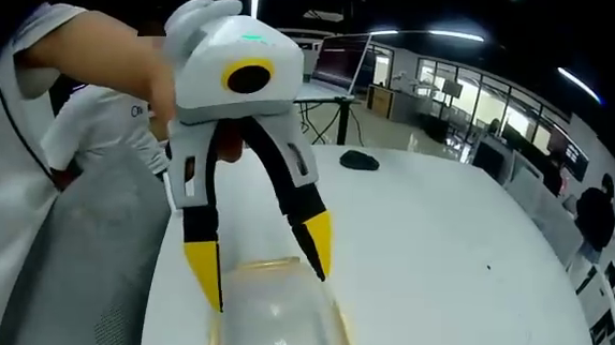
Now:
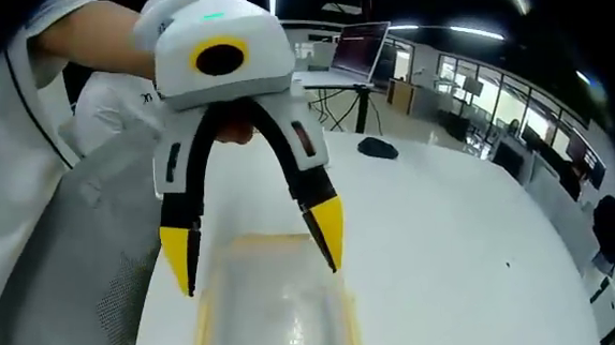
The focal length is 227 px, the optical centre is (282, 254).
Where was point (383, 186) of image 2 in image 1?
[367, 200]
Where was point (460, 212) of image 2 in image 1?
[443, 221]
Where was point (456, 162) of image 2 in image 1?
[437, 168]
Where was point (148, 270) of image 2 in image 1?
[143, 289]
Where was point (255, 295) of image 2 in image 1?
[250, 312]
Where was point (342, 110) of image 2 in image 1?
[324, 123]
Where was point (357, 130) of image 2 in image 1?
[339, 141]
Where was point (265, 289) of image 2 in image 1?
[259, 306]
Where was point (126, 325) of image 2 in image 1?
[125, 344]
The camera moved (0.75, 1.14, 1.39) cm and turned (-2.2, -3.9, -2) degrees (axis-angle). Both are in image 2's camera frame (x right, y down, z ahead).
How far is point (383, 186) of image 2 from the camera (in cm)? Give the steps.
In image 1: (367, 200)
Lens distortion: too large to triangulate
Estimated depth ≈ 38.8 cm
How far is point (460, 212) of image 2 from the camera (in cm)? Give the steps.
In image 1: (443, 221)
Lens distortion: too large to triangulate
Estimated depth ≈ 34.7 cm
